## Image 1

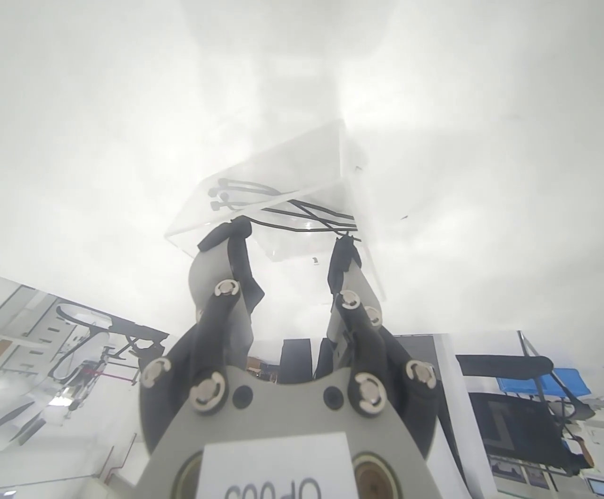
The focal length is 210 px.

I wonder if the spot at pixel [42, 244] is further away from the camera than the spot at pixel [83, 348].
No
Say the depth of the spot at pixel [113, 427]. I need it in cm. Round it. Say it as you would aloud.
Three hundred ninety-seven centimetres
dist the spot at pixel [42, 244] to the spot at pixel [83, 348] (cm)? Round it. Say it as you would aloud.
Three hundred one centimetres
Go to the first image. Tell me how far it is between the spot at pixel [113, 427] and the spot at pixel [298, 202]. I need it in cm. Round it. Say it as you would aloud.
Six hundred thirteen centimetres
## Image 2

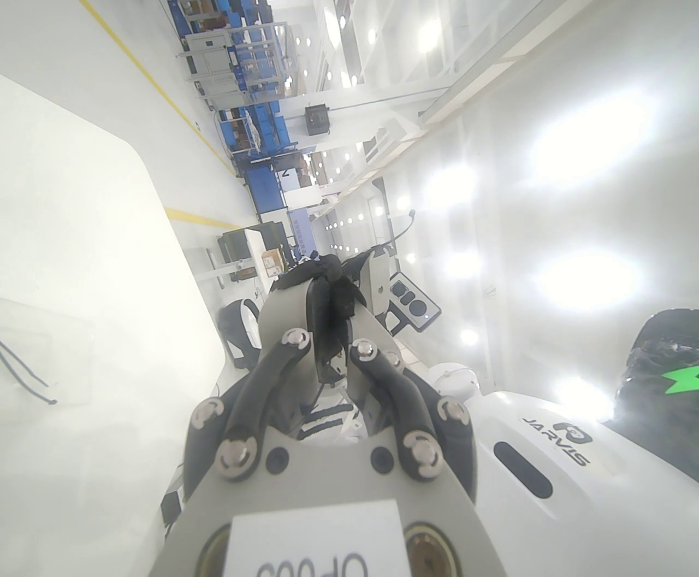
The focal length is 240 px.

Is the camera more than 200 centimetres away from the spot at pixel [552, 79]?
Yes
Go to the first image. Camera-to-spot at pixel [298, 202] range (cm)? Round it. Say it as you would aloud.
Thirteen centimetres
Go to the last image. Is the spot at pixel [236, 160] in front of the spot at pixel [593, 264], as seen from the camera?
No
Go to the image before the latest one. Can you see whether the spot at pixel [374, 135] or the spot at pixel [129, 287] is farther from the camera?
The spot at pixel [129, 287]
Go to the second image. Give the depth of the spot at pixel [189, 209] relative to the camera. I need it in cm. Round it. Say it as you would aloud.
Two hundred fifty-eight centimetres
